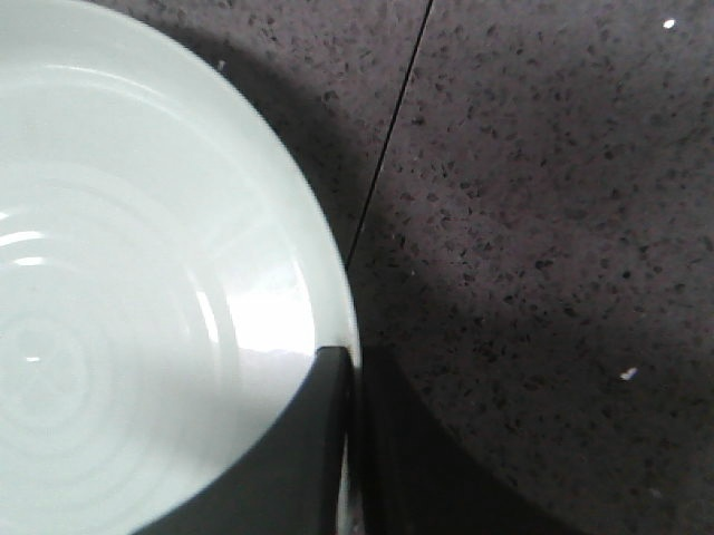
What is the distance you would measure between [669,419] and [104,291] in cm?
15.6

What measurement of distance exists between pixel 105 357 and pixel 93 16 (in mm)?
93

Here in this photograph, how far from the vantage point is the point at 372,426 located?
8.8cm

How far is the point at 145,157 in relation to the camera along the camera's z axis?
15.6cm

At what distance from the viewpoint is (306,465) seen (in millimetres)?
72

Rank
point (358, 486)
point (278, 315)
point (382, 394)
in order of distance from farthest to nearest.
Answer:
point (278, 315)
point (358, 486)
point (382, 394)

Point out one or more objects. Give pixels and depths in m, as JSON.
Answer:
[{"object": "plate", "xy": [134, 279], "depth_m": 0.154}]

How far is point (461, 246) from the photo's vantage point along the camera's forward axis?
0.491 ft

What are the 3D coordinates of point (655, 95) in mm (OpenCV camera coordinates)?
(80, -41, 147)

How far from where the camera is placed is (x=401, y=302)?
5.93 inches

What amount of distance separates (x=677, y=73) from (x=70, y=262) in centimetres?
17.4

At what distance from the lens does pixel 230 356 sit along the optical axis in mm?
149

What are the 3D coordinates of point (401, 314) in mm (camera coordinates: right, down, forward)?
(13, 18, 150)

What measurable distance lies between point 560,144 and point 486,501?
0.110 m

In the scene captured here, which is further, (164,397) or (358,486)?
(164,397)

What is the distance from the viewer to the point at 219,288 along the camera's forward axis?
15.0 centimetres

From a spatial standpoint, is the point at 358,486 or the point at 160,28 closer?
the point at 358,486

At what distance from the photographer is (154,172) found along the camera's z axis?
0.155 metres
